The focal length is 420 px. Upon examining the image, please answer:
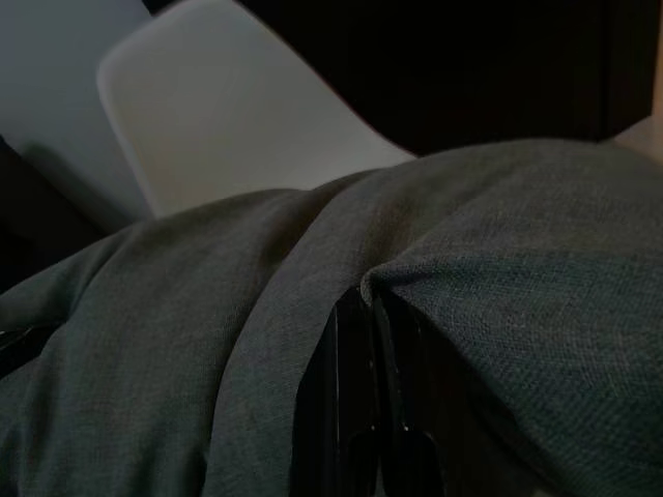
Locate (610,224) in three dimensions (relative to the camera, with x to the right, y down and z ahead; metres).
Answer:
(0.064, -0.004, 0.096)

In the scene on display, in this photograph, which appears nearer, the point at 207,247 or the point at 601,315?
the point at 601,315

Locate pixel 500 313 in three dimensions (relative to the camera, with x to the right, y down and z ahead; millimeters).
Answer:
(36, 15, 90)

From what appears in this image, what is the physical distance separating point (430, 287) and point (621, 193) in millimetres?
55

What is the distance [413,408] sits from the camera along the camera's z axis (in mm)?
69

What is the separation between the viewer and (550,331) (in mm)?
83

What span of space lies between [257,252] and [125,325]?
51 mm

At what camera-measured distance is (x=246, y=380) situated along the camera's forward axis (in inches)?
4.24

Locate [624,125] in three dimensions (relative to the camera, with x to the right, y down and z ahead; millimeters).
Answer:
(623, -251, 891)

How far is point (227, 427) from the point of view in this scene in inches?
4.16

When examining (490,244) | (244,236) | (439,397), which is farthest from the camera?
(244,236)

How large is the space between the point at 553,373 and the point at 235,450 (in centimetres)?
7.5

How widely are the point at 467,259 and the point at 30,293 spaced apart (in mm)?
171

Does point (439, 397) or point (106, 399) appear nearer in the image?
point (439, 397)

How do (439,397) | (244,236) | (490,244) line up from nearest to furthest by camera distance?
(439,397), (490,244), (244,236)

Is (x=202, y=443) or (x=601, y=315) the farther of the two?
(x=202, y=443)

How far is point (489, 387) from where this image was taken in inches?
3.43

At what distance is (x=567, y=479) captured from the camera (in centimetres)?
7.7

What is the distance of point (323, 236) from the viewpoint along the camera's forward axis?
0.131 m

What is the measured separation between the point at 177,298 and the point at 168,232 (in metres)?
0.041

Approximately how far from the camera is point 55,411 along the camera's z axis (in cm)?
13.8

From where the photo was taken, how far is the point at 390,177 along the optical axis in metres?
0.154

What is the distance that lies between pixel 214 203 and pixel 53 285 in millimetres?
73
